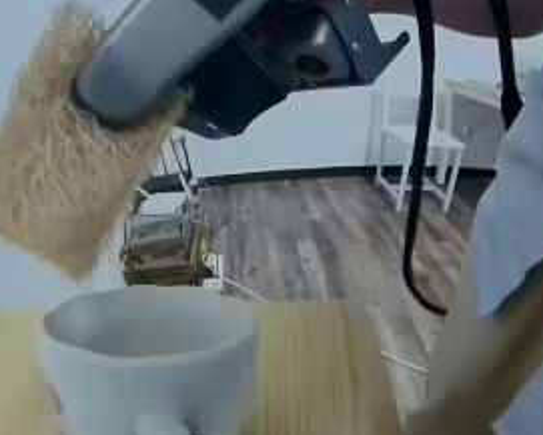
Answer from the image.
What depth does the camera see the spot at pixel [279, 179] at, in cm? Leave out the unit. 214.9
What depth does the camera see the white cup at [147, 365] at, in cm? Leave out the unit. 8.9
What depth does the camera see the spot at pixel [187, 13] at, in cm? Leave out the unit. 8.3
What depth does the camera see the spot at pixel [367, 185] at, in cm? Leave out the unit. 201.3
